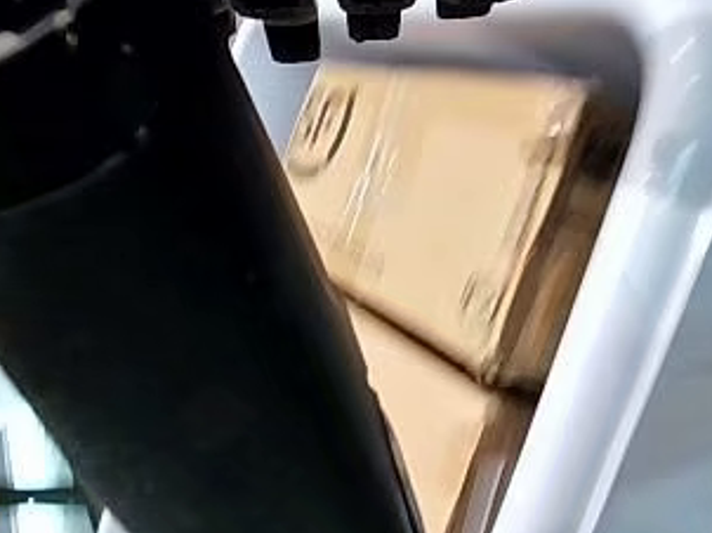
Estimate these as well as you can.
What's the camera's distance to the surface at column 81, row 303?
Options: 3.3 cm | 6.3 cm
6.3 cm
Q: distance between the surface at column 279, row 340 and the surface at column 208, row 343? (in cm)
0.8 cm.
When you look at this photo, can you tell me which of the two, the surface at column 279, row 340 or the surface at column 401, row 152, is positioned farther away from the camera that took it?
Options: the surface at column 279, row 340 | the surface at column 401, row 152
the surface at column 401, row 152
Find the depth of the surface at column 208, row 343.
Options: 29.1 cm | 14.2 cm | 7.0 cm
7.0 cm
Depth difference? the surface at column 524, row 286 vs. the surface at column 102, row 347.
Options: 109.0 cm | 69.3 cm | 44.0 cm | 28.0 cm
28.0 cm
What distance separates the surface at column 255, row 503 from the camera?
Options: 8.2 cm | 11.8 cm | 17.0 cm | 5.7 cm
8.2 cm
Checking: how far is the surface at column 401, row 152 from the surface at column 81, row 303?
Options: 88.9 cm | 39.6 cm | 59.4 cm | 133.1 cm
39.6 cm
